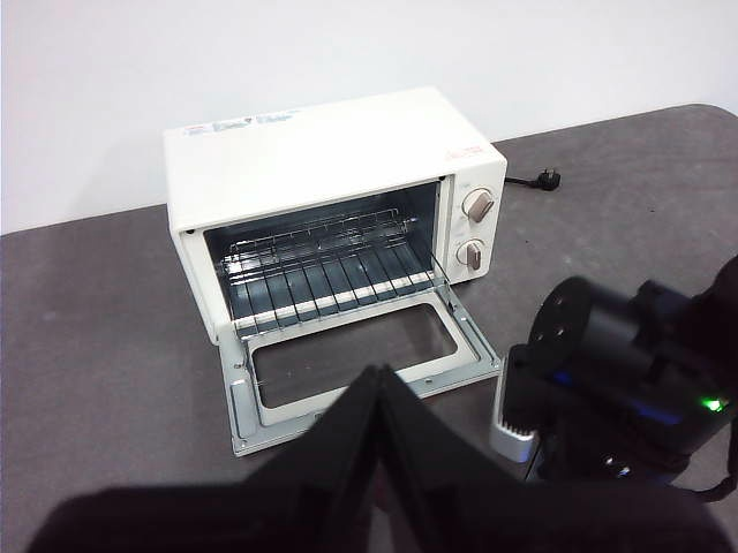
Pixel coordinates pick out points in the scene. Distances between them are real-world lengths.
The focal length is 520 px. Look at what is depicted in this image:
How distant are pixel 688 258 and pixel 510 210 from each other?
0.261 m

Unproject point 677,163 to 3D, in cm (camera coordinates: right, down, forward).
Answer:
(52.8, -20.2, 93.0)

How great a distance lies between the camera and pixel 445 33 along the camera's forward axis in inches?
33.12

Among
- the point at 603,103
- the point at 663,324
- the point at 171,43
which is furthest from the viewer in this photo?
the point at 603,103

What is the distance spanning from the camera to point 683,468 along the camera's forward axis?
31.1 cm

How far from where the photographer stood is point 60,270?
76.5cm

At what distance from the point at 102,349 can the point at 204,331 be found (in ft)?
0.408

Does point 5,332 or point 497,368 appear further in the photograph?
point 5,332

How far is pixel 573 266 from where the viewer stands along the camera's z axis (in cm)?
74.2

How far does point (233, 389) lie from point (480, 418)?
0.266 metres

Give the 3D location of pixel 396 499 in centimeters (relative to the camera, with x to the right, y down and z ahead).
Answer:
(0.3, 4.2, 9.9)

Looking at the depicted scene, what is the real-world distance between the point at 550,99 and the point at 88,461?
3.037 feet

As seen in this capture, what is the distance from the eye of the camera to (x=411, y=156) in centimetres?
57.5

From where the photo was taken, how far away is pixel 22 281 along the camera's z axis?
0.748 meters

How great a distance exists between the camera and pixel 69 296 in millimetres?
724

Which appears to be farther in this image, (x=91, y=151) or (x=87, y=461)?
(x=91, y=151)

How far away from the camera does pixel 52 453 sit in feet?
1.814
